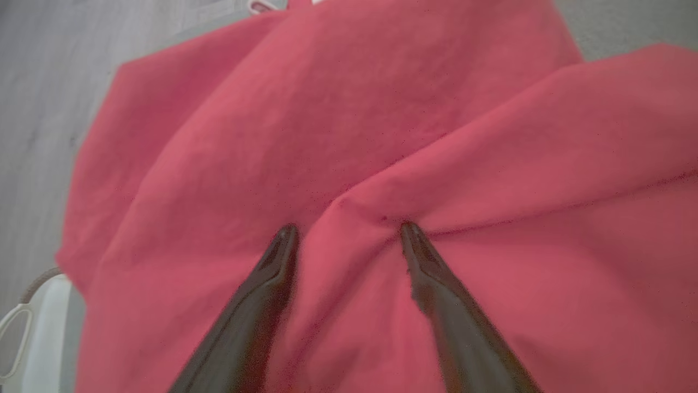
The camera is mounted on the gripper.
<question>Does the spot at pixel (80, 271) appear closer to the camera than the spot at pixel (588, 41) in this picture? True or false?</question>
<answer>true</answer>
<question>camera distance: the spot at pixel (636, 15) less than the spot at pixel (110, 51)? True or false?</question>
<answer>true</answer>
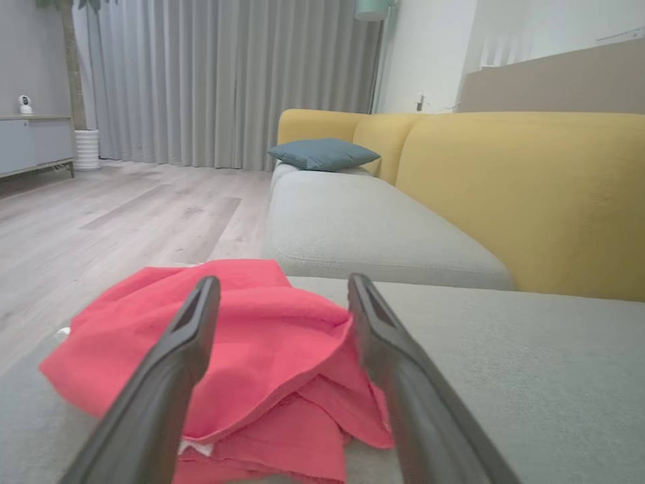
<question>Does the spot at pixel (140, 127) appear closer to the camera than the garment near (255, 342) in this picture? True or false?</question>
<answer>false</answer>
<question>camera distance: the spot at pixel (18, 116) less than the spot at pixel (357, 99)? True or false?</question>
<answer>true</answer>
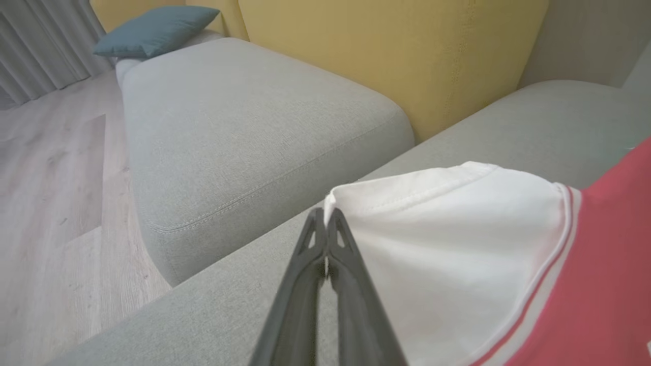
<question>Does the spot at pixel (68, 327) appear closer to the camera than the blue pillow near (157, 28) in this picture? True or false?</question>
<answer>true</answer>
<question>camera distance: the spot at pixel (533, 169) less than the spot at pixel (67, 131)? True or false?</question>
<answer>true</answer>
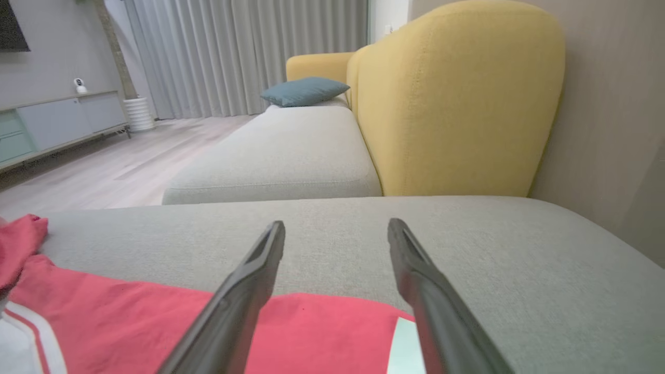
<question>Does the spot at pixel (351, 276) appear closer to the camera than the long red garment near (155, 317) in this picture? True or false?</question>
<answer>false</answer>
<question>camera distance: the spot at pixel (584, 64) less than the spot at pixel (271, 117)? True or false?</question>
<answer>true</answer>
